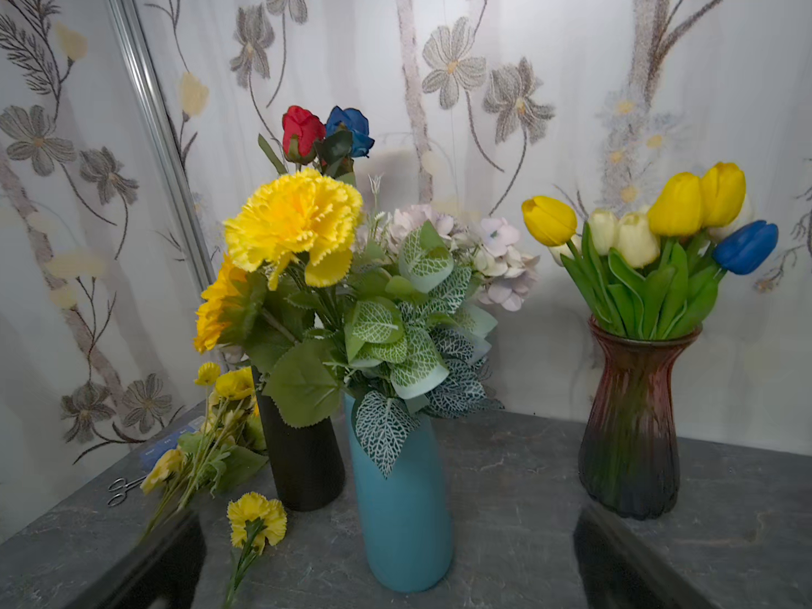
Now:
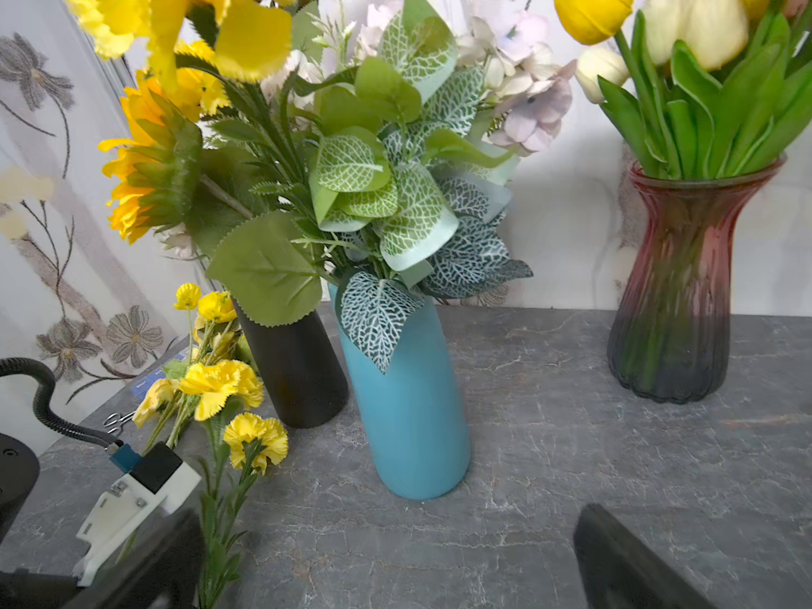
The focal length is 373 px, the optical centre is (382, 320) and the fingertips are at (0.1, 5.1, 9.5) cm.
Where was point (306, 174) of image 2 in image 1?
[342, 323]
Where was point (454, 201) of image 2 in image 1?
[448, 346]
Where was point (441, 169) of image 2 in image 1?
[439, 325]
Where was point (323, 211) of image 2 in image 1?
[353, 353]
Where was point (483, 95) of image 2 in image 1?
[471, 280]
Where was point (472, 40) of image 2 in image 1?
[465, 236]
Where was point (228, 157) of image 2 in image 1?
[280, 293]
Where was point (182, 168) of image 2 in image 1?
[253, 308]
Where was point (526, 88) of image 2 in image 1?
[503, 272]
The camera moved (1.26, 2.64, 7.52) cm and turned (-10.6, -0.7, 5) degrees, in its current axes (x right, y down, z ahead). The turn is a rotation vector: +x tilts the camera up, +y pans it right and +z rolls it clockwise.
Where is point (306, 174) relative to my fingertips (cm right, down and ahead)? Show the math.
Same point in image 1: (342, 323)
Lens distortion: small, but non-square pixels can throw off triangulation
Depth by eye ≈ 22.0 cm
Right of the camera ≈ -4.5 cm
Down from the camera ≈ -8.1 cm
Offset = (right, down, depth) - fingertips = (-4.5, -8.1, 22.0) - (0.1, 5.1, 9.5) = (-4.6, -13.2, 12.5) cm
Would the fingertips close on that exact spot? no
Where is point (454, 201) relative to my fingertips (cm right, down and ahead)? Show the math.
Same point in image 1: (448, 346)
Lens distortion: small, but non-square pixels can throw off triangulation
Depth by eye ≈ 21.3 cm
Right of the camera ≈ 4.1 cm
Down from the camera ≈ -6.4 cm
Offset = (right, down, depth) - fingertips = (4.1, -6.4, 21.3) - (0.1, 5.1, 9.5) = (4.0, -11.5, 11.8) cm
Would the fingertips close on that exact spot? no
